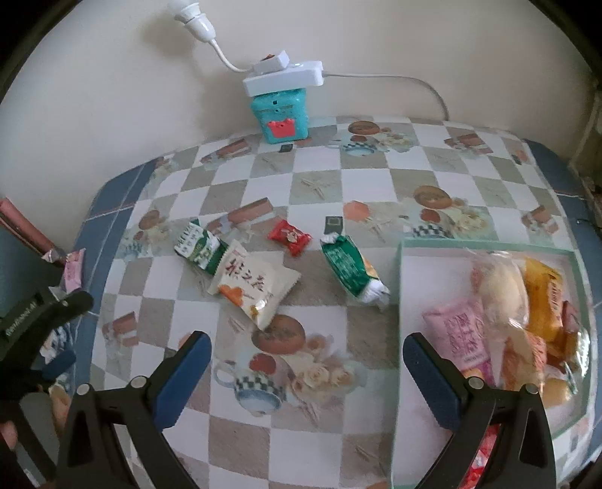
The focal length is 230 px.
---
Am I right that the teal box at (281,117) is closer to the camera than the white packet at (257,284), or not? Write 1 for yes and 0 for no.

0

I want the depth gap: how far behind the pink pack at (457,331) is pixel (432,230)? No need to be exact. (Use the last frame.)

Depth difference is 0.08 metres.

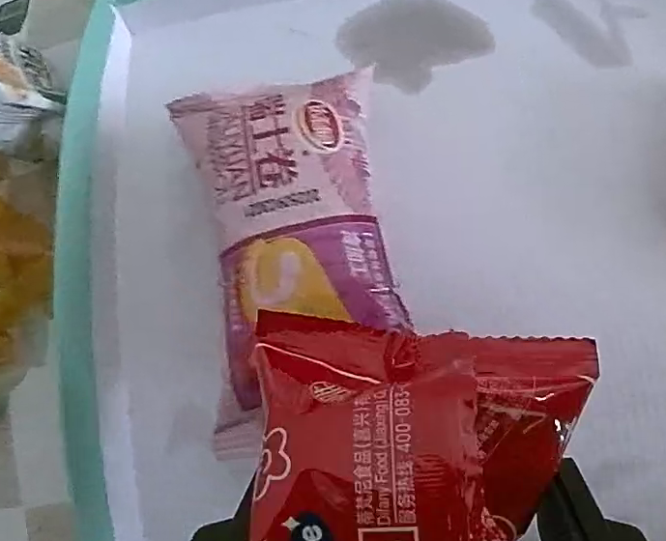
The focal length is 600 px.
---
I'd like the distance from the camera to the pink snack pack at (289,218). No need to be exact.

0.14 metres or so.

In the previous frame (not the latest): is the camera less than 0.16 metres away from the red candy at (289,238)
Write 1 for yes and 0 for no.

0

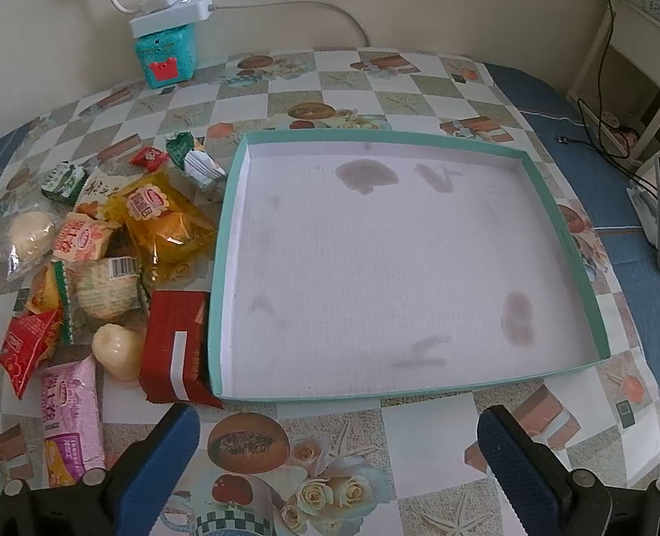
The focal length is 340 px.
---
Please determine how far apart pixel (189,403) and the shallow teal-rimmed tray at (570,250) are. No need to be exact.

Best guess: 0.34 metres.

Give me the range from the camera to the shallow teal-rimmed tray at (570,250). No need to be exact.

0.25 metres from the camera.

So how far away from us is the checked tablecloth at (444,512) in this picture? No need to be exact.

0.16 metres from the camera.

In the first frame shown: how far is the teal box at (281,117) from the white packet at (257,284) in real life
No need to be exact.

Around 0.25 metres.

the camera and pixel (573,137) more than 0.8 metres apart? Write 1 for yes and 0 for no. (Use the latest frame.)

0

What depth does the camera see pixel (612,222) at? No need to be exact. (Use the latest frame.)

I'd estimate 0.31 metres.

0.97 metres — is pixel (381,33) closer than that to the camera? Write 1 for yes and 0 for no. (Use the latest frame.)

1

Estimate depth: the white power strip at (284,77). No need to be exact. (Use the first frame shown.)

Its depth is about 0.24 metres.

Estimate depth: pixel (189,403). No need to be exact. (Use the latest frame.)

The camera is 0.19 metres from pixel (189,403).

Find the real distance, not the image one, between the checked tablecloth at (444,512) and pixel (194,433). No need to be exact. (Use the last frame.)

roughly 0.16 metres

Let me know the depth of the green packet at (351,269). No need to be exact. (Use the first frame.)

Its depth is about 0.17 metres.

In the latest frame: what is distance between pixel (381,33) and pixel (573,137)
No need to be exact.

Best guess: 0.34 metres.

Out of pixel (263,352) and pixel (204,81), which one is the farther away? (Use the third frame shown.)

Looks like pixel (204,81).

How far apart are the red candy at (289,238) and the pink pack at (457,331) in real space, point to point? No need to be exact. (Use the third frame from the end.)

I get 0.18 metres.

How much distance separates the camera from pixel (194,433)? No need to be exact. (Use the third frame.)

Maybe 0.09 metres.

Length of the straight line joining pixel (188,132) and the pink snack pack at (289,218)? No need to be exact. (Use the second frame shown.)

approx 0.04 metres

